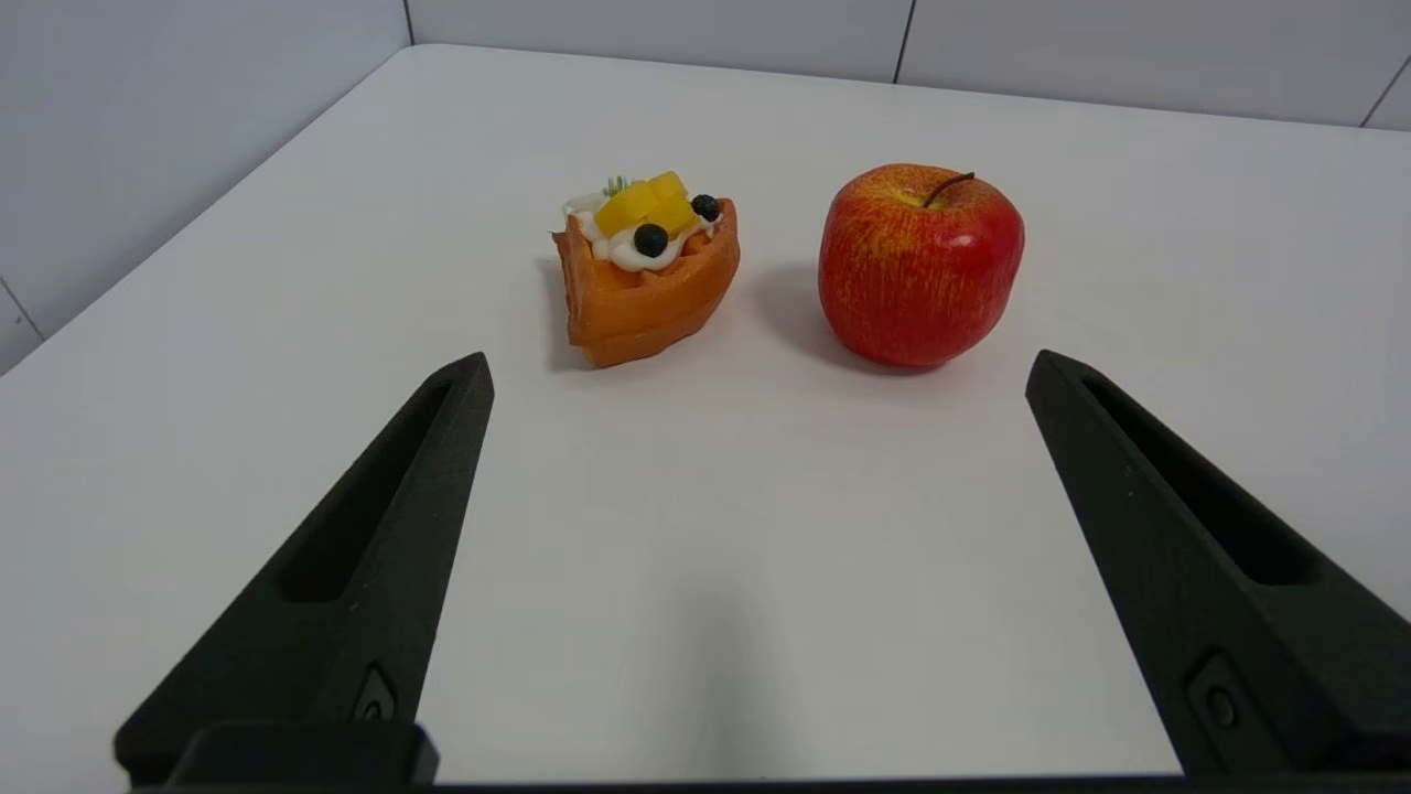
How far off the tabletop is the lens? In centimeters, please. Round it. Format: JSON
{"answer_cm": 18}
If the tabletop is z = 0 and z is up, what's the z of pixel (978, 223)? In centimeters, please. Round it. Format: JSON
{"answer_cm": 7}
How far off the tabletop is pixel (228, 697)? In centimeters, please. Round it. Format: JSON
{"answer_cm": 12}
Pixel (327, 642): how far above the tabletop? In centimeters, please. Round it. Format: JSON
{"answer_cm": 12}
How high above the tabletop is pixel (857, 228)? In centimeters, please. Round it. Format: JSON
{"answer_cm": 6}
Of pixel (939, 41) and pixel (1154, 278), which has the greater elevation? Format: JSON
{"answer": "pixel (939, 41)"}
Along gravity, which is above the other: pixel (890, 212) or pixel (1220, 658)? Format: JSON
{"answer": "pixel (1220, 658)"}
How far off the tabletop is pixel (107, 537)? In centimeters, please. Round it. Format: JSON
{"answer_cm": 0}
